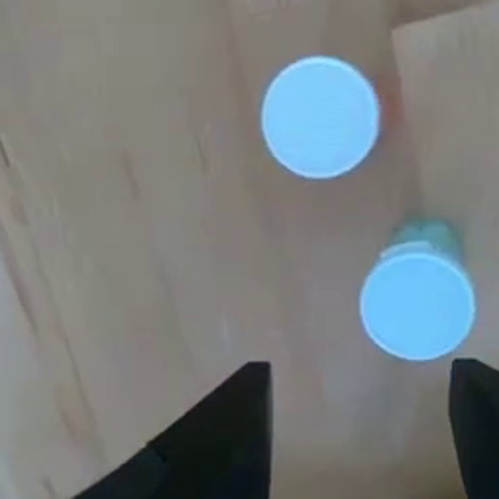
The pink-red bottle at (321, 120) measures 2.6 cm across.
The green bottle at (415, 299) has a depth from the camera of 14.4 cm.
